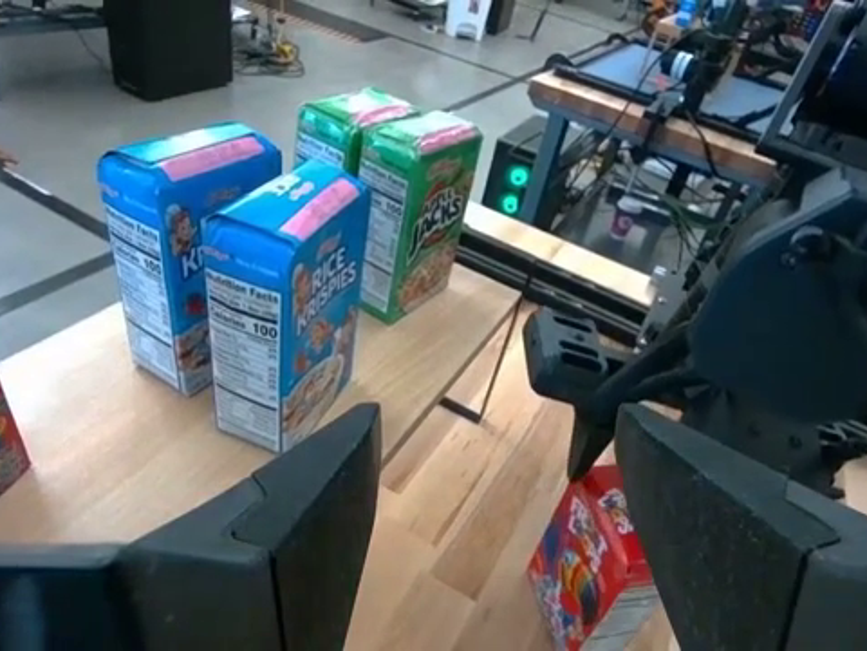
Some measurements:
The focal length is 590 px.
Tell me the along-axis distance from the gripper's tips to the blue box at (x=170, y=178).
6.0 in.
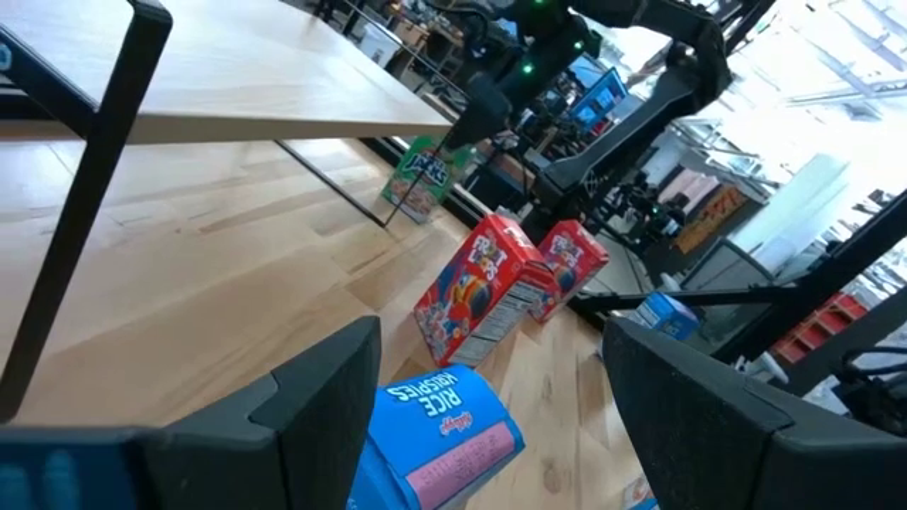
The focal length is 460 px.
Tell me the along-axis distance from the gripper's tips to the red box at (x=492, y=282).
9.8 in.
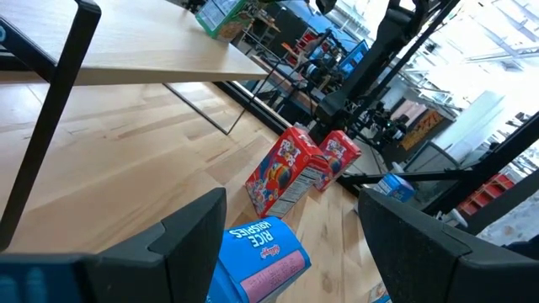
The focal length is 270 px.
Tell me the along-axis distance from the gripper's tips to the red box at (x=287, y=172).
9.8 in.
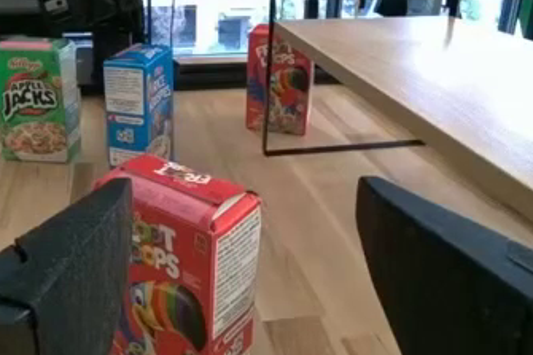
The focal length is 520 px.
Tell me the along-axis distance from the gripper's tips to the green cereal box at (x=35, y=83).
15.4 in.
